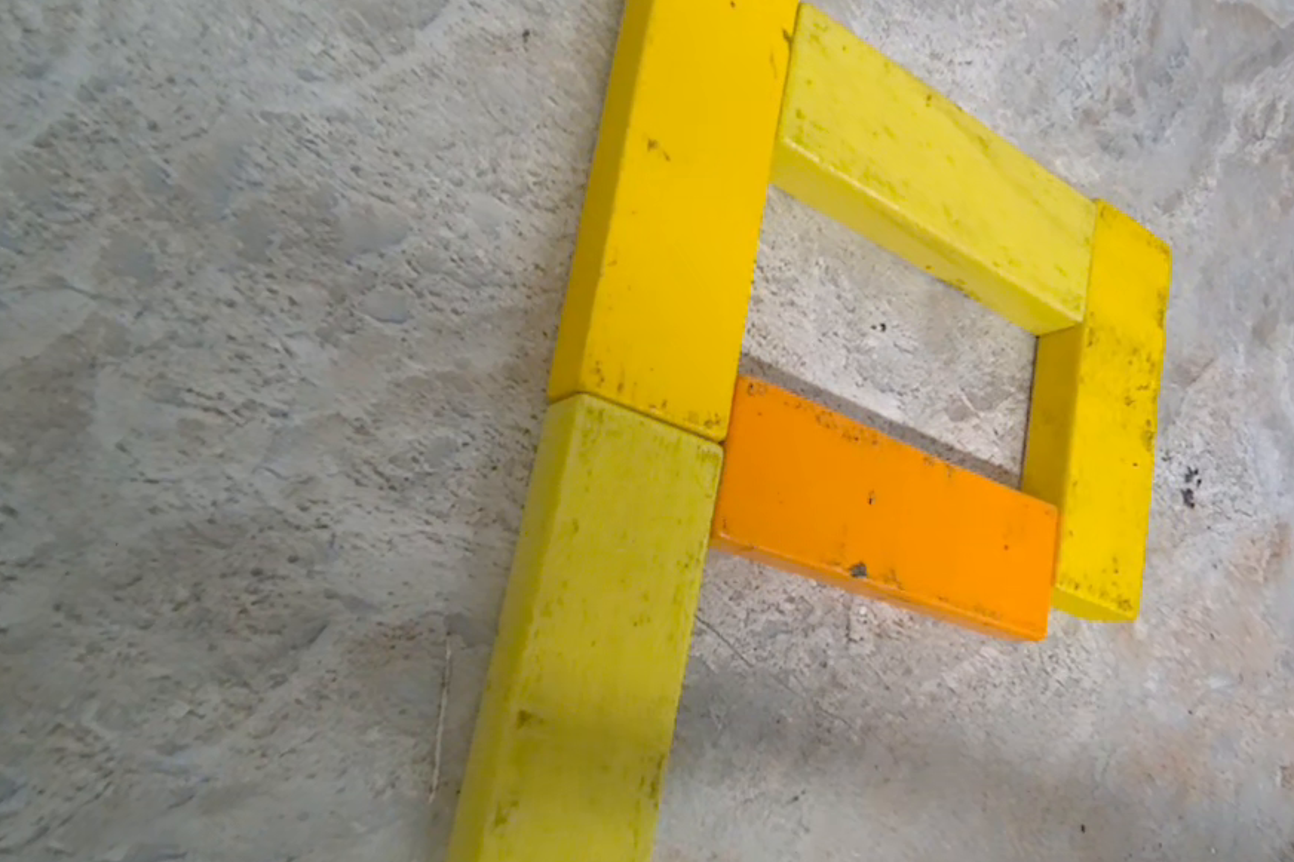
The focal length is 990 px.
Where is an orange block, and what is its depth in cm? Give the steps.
Location: (842, 505)
Opposite edges: (865, 592), (912, 446)
Size in the image = sqrt((912 - 865)^2 + (592 - 446)^2) = 153 px
True size ≈ 2.8 cm
Depth = focal length * true size / size in the image = 990 * 2.8 / 153 = 18.1 cm
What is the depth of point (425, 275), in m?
0.16
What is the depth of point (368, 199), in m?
0.15
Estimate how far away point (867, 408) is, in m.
0.20
